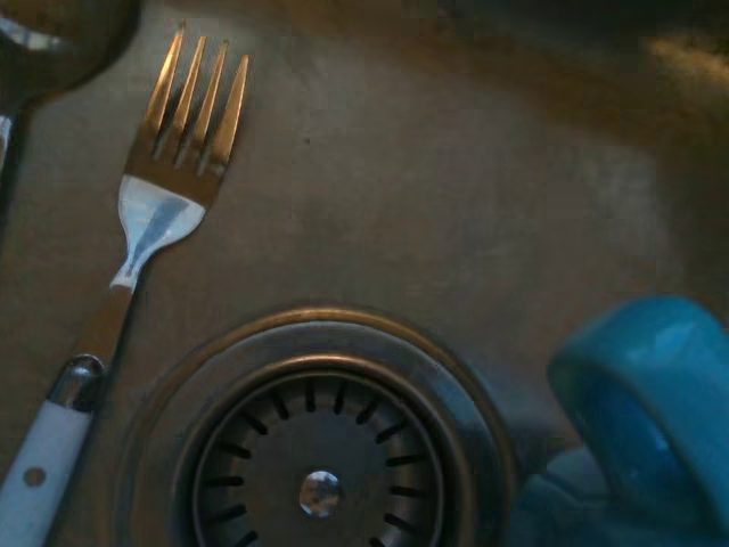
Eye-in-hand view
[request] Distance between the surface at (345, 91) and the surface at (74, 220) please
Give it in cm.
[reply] 9.1
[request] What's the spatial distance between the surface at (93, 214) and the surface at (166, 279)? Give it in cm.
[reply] 2.9
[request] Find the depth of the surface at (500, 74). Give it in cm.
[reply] 22.3
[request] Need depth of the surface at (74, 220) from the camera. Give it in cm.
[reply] 20.4
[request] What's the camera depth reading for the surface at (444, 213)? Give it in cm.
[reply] 21.7
